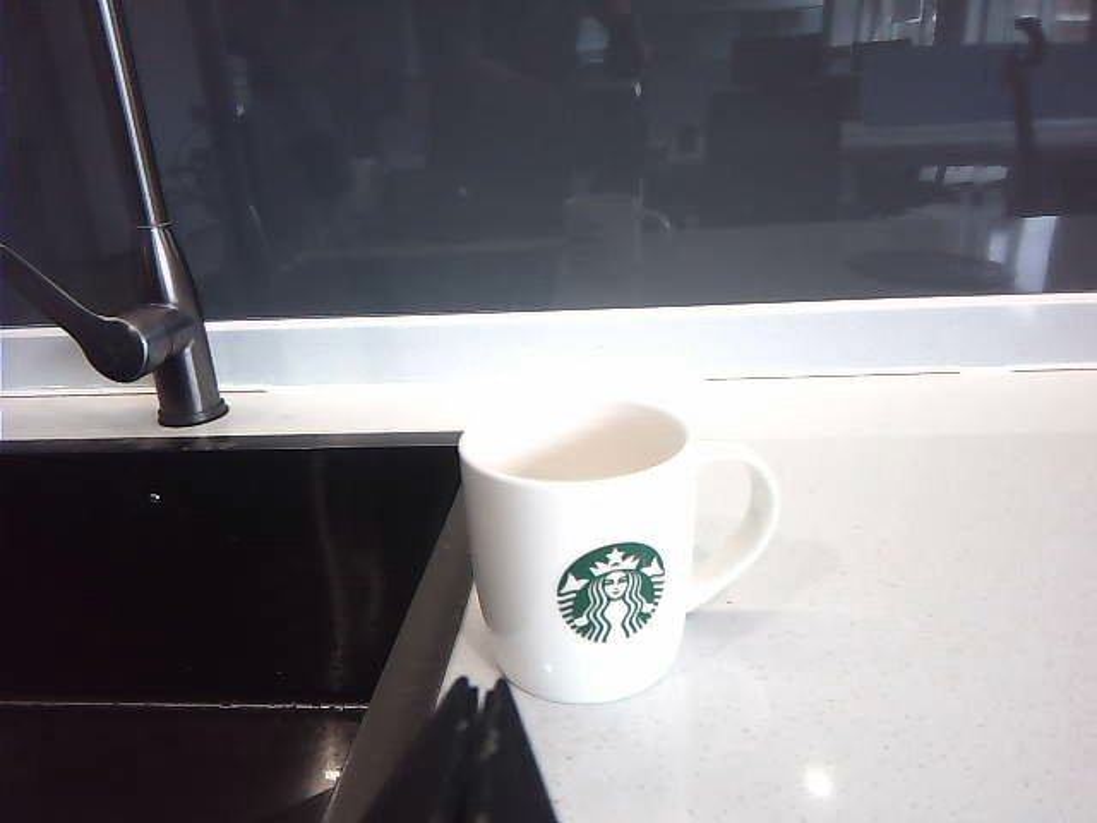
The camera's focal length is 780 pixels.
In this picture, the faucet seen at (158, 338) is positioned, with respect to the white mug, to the left.
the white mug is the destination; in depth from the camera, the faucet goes closer
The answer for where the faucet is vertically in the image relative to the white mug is up.
